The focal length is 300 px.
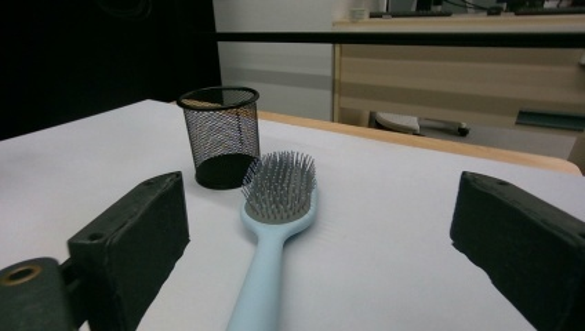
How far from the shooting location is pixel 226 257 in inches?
9.80

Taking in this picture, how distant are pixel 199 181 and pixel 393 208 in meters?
0.220

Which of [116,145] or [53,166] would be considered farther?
[116,145]

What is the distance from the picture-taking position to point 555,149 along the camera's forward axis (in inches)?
67.83

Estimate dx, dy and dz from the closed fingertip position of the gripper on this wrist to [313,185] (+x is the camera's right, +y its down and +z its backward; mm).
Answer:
(13, 14, -191)

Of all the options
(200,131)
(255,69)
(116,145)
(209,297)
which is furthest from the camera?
(255,69)

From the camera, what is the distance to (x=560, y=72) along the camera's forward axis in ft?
3.520

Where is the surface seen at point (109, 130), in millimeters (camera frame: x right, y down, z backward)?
(-327, -63, -535)

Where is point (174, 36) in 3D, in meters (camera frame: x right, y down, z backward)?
(-0.506, -0.555, -1.286)

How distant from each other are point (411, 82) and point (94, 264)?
4.876ft

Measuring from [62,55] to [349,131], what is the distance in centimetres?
91.3

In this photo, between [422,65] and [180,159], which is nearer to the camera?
[180,159]

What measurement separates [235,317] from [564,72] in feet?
4.635

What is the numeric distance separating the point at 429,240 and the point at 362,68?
1.333 m

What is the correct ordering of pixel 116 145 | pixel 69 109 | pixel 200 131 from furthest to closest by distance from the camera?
pixel 69 109
pixel 116 145
pixel 200 131

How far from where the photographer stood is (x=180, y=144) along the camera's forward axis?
46.8 centimetres

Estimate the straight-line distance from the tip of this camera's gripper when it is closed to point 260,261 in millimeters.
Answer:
128

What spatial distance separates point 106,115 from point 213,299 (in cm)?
55.6

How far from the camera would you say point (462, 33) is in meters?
0.927

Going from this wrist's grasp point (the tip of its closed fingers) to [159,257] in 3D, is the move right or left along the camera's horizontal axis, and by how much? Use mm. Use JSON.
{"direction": "left", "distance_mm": 43}

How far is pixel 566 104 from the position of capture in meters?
1.108

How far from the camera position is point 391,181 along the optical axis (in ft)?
1.134

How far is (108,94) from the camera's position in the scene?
1035mm

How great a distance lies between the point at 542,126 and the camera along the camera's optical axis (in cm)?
117.9

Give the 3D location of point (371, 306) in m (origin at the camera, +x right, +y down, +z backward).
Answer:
(0.054, 0.096, -0.202)

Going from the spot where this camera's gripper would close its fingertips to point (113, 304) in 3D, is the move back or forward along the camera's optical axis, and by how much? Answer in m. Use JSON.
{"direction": "back", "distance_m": 0.052}

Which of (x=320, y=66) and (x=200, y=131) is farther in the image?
(x=320, y=66)
